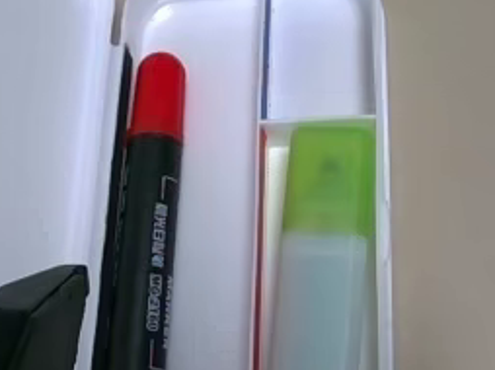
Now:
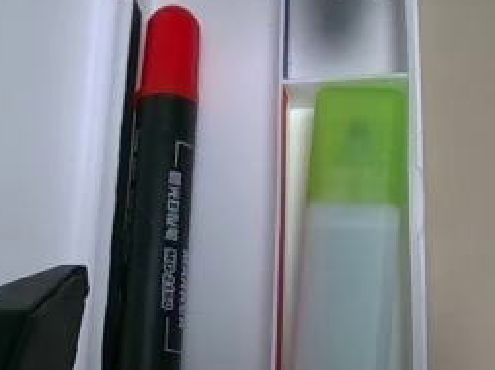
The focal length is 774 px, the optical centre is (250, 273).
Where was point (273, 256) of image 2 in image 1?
[252, 282]
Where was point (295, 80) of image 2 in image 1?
[272, 121]
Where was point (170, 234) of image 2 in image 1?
[156, 261]
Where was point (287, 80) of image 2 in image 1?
[265, 121]
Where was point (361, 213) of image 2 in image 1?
[332, 242]
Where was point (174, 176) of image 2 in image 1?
[160, 208]
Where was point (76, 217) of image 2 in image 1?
[69, 245]
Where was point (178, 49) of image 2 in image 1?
[165, 92]
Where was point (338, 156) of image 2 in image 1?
[311, 190]
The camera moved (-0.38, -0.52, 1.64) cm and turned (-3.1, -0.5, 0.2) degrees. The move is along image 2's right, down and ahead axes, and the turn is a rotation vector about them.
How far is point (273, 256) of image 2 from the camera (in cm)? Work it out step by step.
In image 1: (252, 282)
Lens distortion: small
Corrected for the turn = (252, 282) rotated by (3.1, 0.5, -0.2) degrees = (259, 240)
Disparity in y = 240 - 256 = -16 px
Pixels from centre = 240 - 273 = -33 px
Depth = (focal length * move down - pixels from centre * move ahead) / disparity = (774 * (-0.52) - (-33) * 1.64) / (-16) = (-402.48 - (-54.12)) / (-16) = -348.36 / (-16) = 21.8 cm
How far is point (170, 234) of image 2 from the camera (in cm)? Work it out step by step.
In image 1: (156, 261)
Lens distortion: small
Corrected for the turn = (156, 261) rotated by (3.1, 0.5, -0.2) degrees = (163, 219)
Disparity in y = 219 - 234 = -15 px
Pixels from centre = 219 - 273 = -54 px
Depth = (focal length * move down - pixels from centre * move ahead) / disparity = (774 * (-0.52) - (-54) * 1.64) / (-15) = (-402.48 - (-88.56)) / (-15) = -313.92 / (-15) = 20.9 cm
